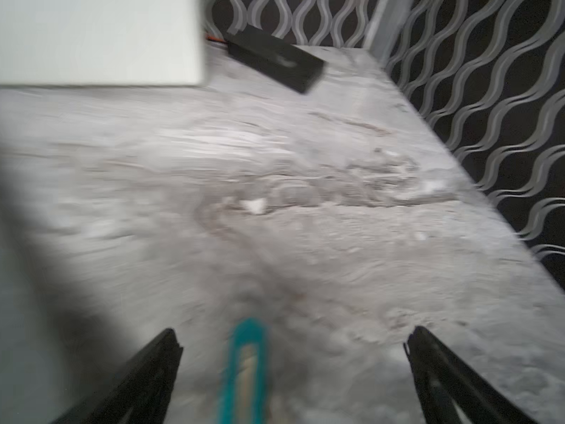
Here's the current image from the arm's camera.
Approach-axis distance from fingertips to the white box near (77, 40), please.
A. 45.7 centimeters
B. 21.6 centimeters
B
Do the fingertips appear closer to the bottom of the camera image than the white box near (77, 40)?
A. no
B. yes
B
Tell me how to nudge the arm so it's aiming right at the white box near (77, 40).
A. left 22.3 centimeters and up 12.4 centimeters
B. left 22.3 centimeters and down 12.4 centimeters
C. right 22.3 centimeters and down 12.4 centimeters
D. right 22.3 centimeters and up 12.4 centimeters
A
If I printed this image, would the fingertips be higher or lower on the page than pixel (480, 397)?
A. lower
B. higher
B
